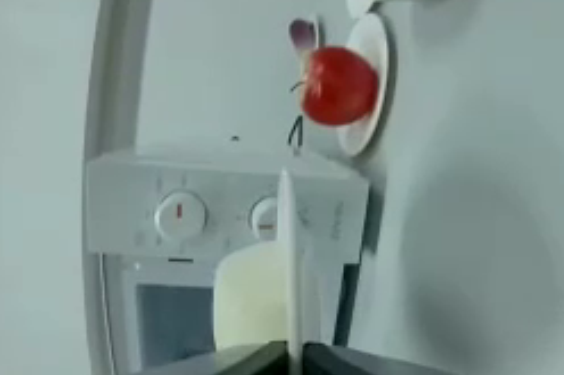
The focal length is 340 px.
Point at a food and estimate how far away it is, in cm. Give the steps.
Location: (342, 85)
Opposite edges: (341, 48), (341, 126)
Span in the image = 126 - 48 = 78 px
Physical span ≈ 7.5 cm
Distance from the camera = focal length · physical span / span in the image = 340 · 7.5 / 78 = 32.7 cm
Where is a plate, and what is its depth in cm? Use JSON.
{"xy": [367, 39], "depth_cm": 35.0}
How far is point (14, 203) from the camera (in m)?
1.118
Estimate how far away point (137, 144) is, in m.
1.339
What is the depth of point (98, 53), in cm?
117.6
